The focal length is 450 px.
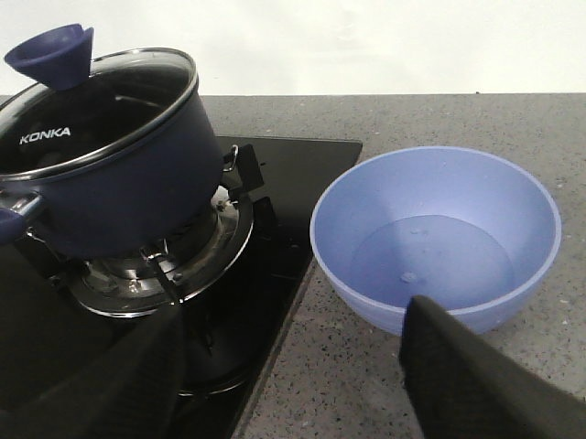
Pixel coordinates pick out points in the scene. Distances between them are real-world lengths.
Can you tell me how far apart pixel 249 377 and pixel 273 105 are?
0.368 meters

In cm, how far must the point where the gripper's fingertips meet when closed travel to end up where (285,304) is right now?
22.9

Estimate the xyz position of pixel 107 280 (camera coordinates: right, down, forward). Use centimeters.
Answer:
(-16.1, 6.0, 38.4)

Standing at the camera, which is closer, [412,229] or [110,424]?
[110,424]

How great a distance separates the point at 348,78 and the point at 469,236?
0.305 metres

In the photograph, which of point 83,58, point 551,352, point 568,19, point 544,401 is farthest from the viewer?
point 568,19

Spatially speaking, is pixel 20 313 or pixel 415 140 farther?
pixel 415 140

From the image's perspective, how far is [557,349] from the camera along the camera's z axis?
27.6 centimetres

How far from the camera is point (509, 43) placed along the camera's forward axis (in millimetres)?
463

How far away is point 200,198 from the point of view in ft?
1.112

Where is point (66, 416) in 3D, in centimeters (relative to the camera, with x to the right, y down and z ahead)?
(-3.4, 3.0, 6.6)

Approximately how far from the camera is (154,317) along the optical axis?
3.96 inches

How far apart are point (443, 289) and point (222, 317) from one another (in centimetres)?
16.4

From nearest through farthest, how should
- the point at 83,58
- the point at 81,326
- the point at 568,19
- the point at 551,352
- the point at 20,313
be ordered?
the point at 551,352, the point at 83,58, the point at 81,326, the point at 20,313, the point at 568,19

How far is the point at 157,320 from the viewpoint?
0.099 metres

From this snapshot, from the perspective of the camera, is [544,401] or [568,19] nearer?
[544,401]

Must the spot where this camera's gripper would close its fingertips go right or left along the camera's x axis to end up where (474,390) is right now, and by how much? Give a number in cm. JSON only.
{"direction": "right", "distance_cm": 2.9}

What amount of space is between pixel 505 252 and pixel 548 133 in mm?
195

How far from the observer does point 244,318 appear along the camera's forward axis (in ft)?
1.117

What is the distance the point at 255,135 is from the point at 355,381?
0.325 meters

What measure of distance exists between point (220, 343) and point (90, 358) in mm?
103

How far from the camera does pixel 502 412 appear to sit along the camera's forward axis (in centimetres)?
6.7

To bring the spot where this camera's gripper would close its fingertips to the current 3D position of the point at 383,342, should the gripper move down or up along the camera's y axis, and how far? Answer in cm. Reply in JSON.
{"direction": "down", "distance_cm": 5.8}

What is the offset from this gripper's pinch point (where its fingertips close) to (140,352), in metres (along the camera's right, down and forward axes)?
(-0.030, -0.005, -0.031)

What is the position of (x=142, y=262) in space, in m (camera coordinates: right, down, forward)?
(-0.123, 0.041, 0.359)

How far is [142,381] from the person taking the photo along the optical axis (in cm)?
8.5

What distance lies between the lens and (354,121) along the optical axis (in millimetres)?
511
